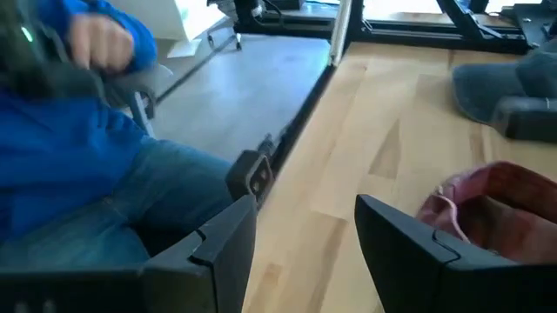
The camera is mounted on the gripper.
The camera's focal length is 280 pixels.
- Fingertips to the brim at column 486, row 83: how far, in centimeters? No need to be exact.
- 39cm.
